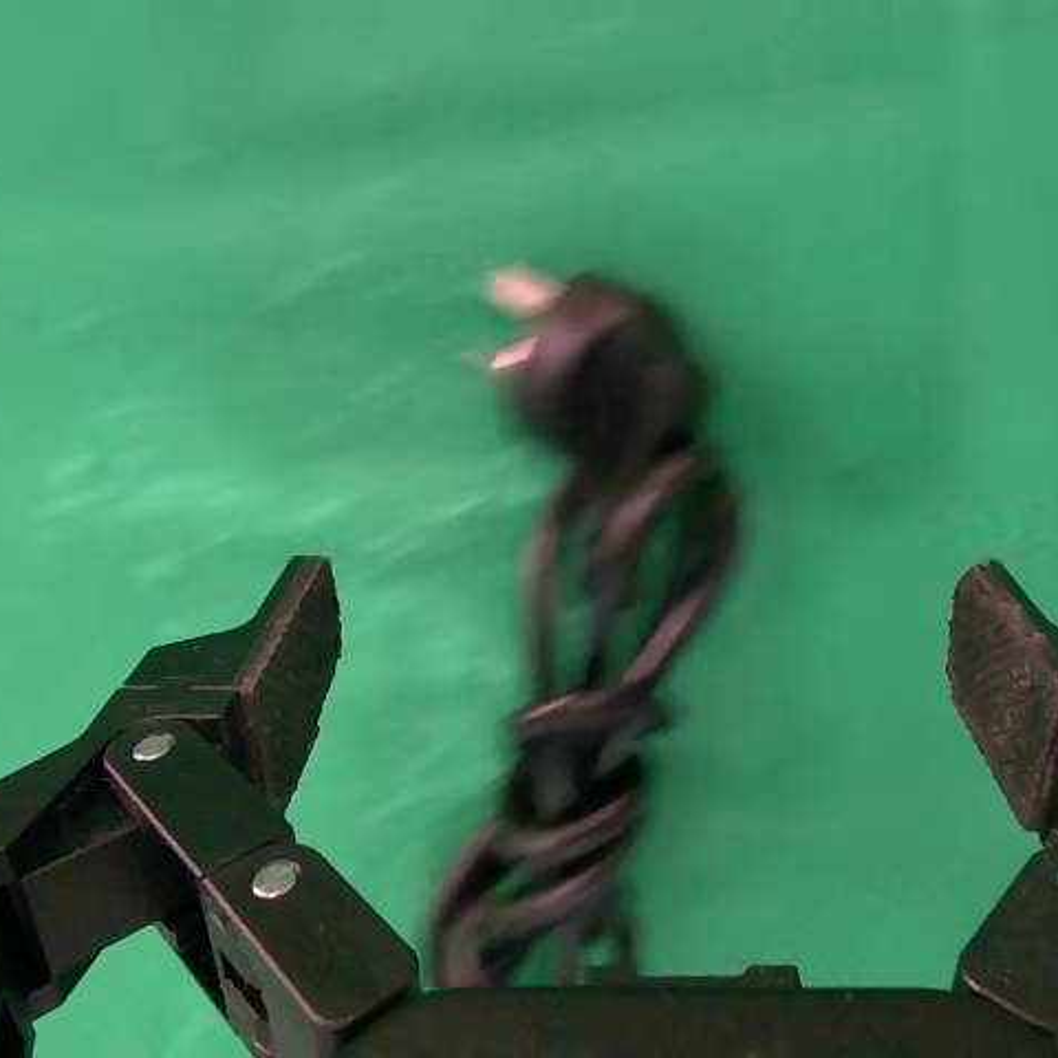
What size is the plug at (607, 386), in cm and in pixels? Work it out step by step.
Physical size ≈ 5.8 cm
Endpoints: (528, 267), (656, 460)
Size in pixels = √((656 − 528)² + (460 − 267)²) = 232 px
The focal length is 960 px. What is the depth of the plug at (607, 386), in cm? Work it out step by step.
Depth = focal length × physical size / size in pixels = 960 × 5.8 / 232 = 24.0 cm
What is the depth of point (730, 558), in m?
0.24
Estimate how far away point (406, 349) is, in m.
0.24
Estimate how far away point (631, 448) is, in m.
0.23
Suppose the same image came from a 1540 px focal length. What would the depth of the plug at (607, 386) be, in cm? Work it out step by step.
Depth = focal length × physical size / size in pixels = 1540 × 5.8 / 232 = 38.5 cm
